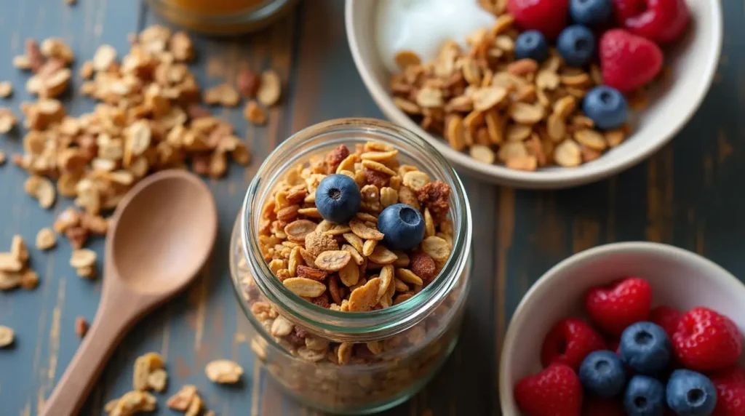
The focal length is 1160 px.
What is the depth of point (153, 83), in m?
0.44
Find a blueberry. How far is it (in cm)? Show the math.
Location: (645, 348)
Edge pixels: (628, 326), (661, 370)
Apparent span = sqrt((661 - 628)**2 + (370 - 326)**2) = 55 px
Actual span ~ 1.8 cm
Distance from the camera = focal length * actual span / apparent span = 1160 * 1.8 / 55 = 38.0 cm
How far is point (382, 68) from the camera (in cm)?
42.8
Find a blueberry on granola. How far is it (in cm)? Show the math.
Location: (338, 198)
Edge pixels: (337, 174), (338, 223)
Apparent span = sqrt((338 - 337)**2 + (223 - 174)**2) = 49 px
Actual span ~ 1.4 cm
Distance from the camera = focal length * actual span / apparent span = 1160 * 1.4 / 49 = 33.1 cm
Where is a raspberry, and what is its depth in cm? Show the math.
Location: (619, 305)
Edge pixels: (588, 314), (651, 292)
Apparent span = sqrt((651 - 588)**2 + (314 - 292)**2) = 67 px
Actual span ~ 2.2 cm
Distance from the camera = focal length * actual span / apparent span = 1160 * 2.2 / 67 = 38.1 cm
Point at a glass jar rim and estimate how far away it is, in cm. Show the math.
Location: (355, 319)
Edge pixels: (244, 198), (456, 279)
Apparent span = sqrt((456 - 244)**2 + (279 - 198)**2) = 227 px
Actual span ~ 6.5 cm
Distance from the camera = focal length * actual span / apparent span = 1160 * 6.5 / 227 = 33.2 cm
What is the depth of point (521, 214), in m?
0.42
